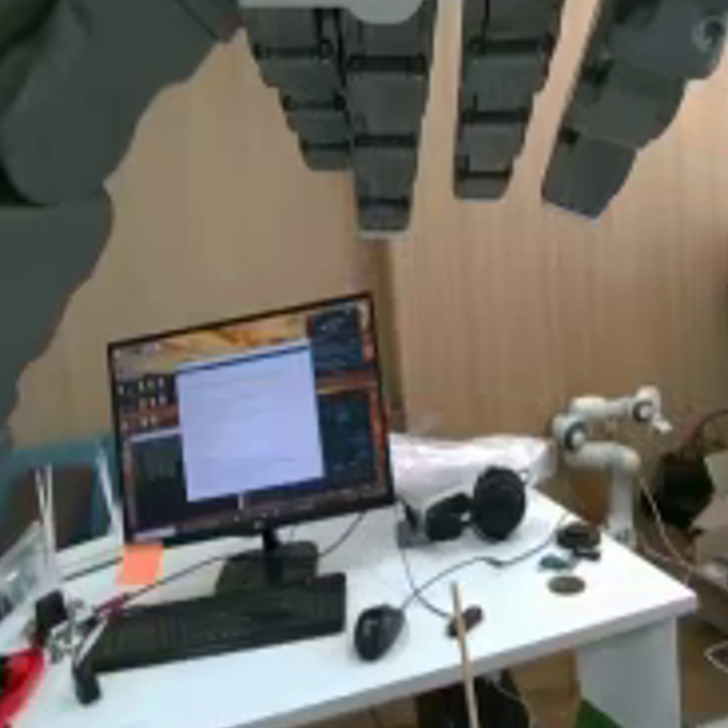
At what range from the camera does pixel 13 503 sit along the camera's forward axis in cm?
215.4

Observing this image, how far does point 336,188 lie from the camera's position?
106.29 inches

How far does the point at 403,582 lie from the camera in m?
0.947

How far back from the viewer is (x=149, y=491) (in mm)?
1024

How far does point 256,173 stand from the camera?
263.5cm

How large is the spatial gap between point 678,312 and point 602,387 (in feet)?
1.751

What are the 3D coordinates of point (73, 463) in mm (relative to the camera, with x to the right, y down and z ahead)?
(-1201, 310, 2206)

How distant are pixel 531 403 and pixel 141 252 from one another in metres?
1.949

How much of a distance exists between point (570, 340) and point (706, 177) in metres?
1.005

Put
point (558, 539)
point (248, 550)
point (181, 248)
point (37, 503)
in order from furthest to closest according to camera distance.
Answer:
point (181, 248) → point (37, 503) → point (248, 550) → point (558, 539)

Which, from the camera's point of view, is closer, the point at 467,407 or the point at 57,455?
the point at 57,455

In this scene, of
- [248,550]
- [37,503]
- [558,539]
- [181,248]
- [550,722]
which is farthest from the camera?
[181,248]

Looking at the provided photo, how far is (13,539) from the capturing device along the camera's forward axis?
2050 mm

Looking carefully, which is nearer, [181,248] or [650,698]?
[650,698]

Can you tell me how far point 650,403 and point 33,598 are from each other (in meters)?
2.508

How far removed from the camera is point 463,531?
1.060 metres

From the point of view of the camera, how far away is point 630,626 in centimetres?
76.2

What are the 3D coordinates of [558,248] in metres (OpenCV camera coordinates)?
(0.969, -0.431, 2.746)

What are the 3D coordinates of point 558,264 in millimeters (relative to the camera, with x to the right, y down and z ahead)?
(969, -371, 2746)

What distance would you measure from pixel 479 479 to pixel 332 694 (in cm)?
48.8

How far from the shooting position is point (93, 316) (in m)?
2.509

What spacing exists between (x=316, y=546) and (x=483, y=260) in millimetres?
1792

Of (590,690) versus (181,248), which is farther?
(181,248)
